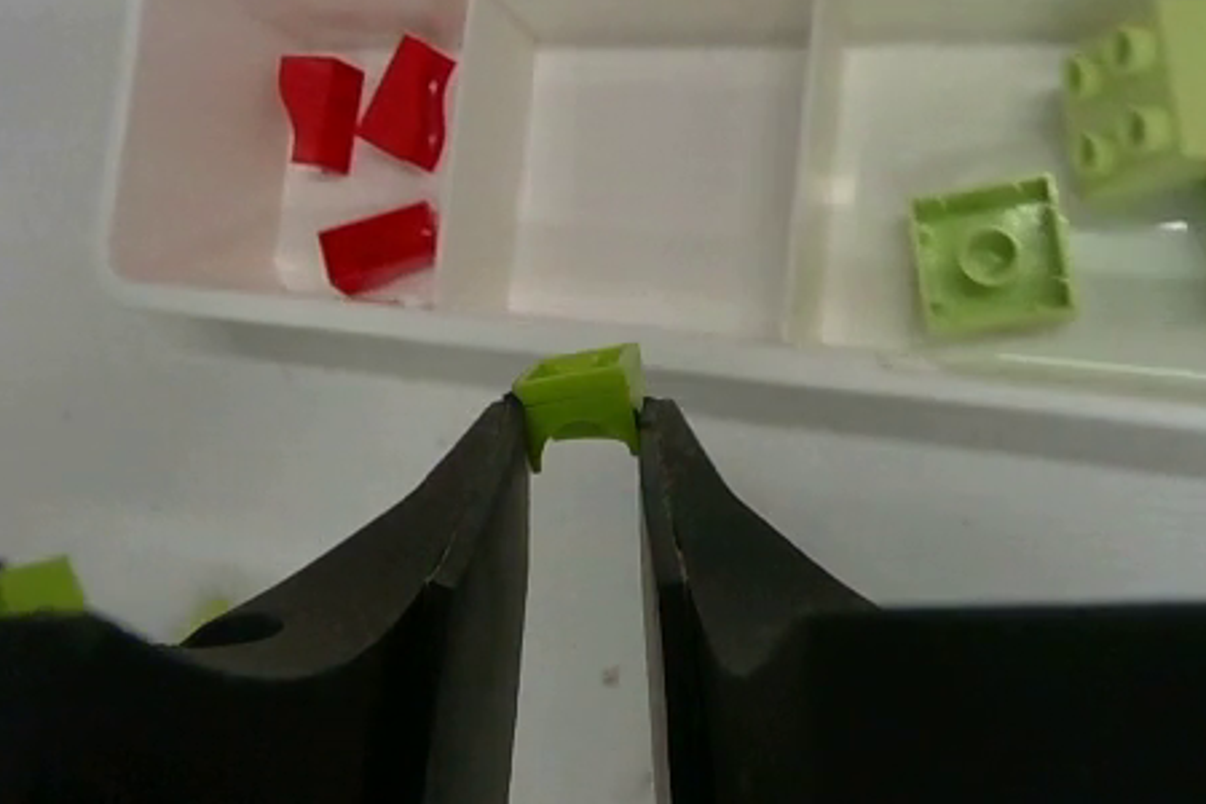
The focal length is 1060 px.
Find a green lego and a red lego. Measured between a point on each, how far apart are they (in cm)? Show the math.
Green lego: at (984, 245), depth ≈ 23.4 cm
Red lego: at (400, 124), depth ≈ 29.1 cm
Difference across the image ≈ 14.6 cm
Depth difference = 29.1 − 23.4 = 5.7 cm
Total distance = √(difference across the image² + depth difference²) = √(14.6² + 5.7²) = 15.7 cm
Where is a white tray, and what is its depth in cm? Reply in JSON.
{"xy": [711, 92], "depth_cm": 27.8}
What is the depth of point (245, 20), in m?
0.301
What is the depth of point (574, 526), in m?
0.284
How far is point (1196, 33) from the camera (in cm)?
19.7
